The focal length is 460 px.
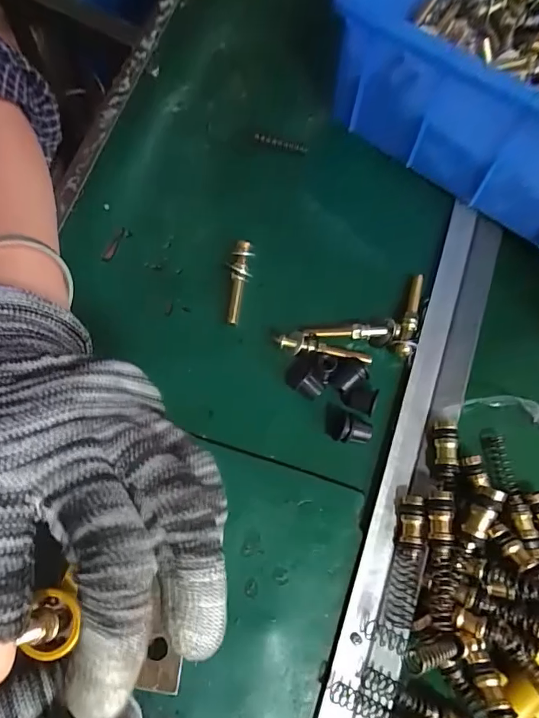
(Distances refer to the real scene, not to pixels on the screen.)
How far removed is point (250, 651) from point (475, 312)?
0.890 ft

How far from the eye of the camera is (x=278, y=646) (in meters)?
0.243

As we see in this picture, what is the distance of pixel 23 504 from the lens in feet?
0.333

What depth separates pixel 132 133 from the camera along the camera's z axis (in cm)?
40.2

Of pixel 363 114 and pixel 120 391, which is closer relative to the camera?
pixel 120 391

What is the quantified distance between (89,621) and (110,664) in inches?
0.42

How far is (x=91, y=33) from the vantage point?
843 millimetres

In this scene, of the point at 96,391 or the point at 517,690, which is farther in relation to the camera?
the point at 517,690

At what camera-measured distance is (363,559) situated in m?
0.266

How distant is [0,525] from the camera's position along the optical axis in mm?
96

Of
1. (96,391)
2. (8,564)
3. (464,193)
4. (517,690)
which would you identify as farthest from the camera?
(464,193)

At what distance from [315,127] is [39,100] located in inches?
8.54

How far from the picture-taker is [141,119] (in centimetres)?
40.9

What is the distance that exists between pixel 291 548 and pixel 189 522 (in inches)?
6.91

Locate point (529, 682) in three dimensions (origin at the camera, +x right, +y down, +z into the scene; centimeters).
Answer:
(14.1, 17.9, 24.6)

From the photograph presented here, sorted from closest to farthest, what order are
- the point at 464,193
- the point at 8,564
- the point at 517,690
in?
the point at 8,564 < the point at 517,690 < the point at 464,193

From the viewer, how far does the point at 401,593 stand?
0.264 m

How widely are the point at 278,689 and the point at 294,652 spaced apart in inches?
0.86

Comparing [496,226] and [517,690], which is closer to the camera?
[517,690]

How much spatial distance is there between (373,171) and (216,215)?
0.124 metres

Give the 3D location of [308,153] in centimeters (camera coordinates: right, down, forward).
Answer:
(2.5, -15.1, 39.7)

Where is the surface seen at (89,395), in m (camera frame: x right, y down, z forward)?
(-0.051, 0.011, 0.123)

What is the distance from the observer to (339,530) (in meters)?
0.274
